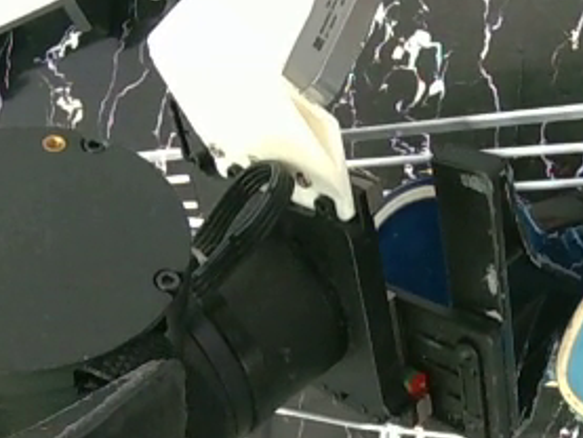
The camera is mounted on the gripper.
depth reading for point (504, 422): 25.4 centimetres.
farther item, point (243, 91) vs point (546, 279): Point (546, 279).
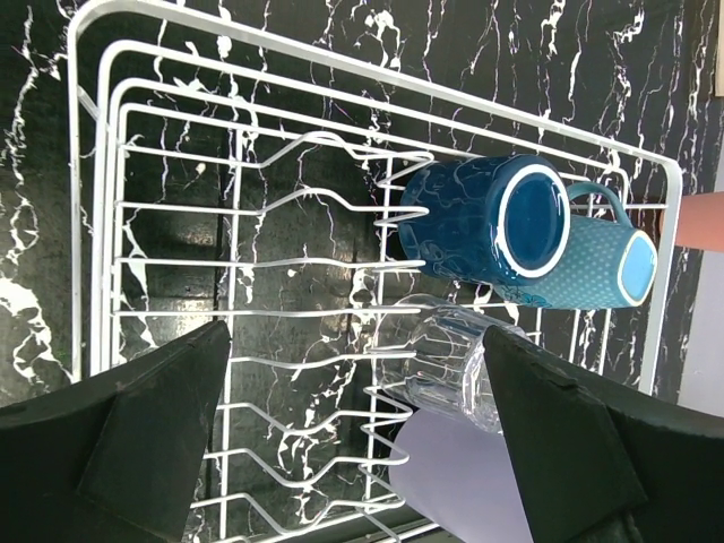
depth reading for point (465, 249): 27.7 centimetres.
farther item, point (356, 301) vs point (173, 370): Point (356, 301).
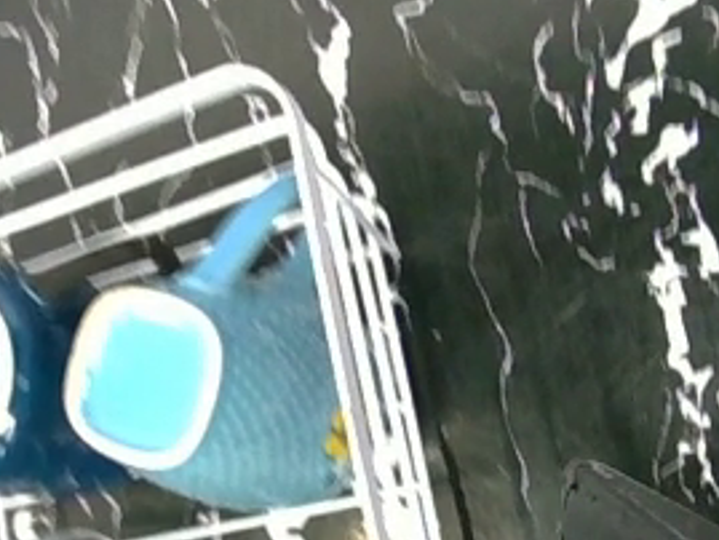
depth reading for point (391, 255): 41.0 centimetres.
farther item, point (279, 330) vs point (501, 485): Point (501, 485).
